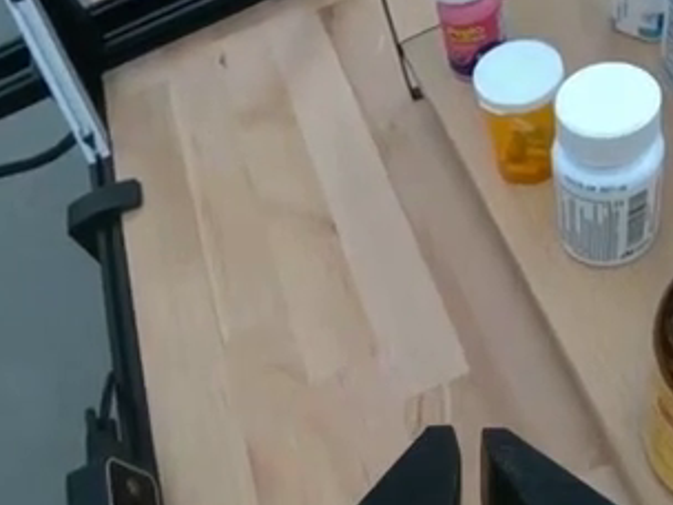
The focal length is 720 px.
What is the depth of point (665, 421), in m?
0.262
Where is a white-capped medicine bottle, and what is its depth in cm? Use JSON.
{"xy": [605, 156], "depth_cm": 30.0}
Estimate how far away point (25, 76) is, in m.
0.635
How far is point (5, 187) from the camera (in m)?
1.979
